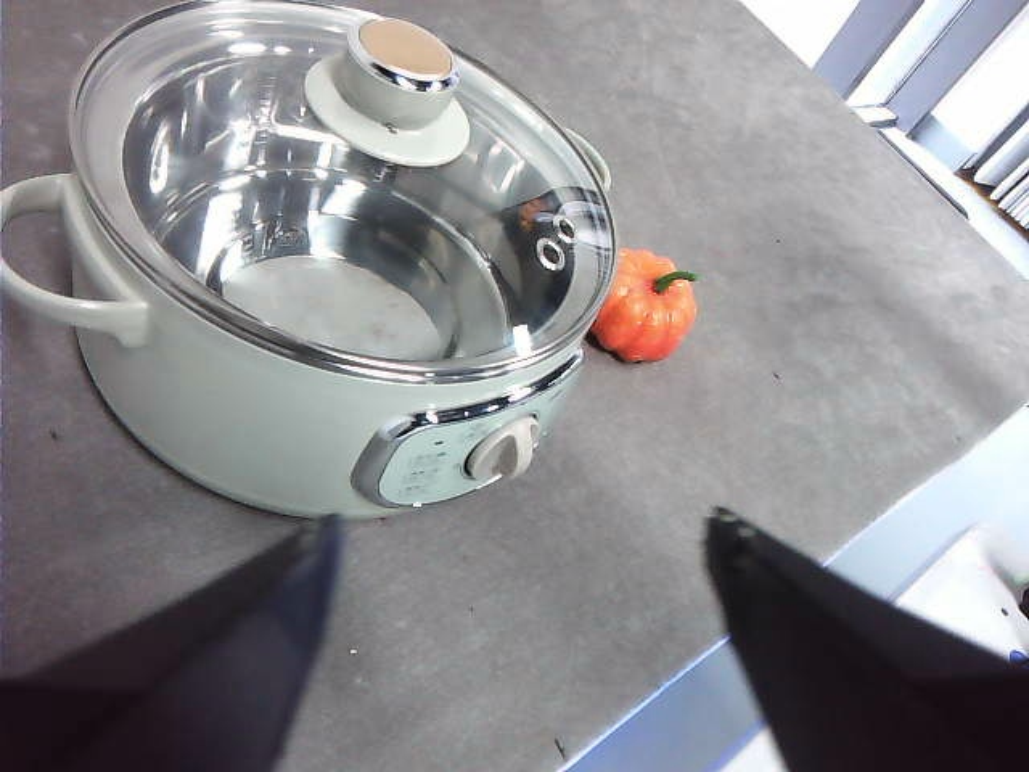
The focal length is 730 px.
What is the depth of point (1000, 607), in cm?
51.1
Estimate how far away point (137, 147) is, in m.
0.312
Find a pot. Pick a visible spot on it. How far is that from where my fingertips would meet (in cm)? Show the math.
Where the fingertips would meet: at (525, 534), depth ≈ 13.3 cm
Pot: at (241, 401), depth ≈ 28.4 cm
Forward = object depth − fingertip depth = 28.4 − 13.3 = 15.1 cm
Right of the fingertips ≈ -11.0 cm
Down from the fingertips ≈ -2.1 cm
Distance = √(forward² + right² + down²) = √(15.1² + (-11.0)² + (-2.1)²) = 18.8 cm
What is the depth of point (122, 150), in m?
0.296
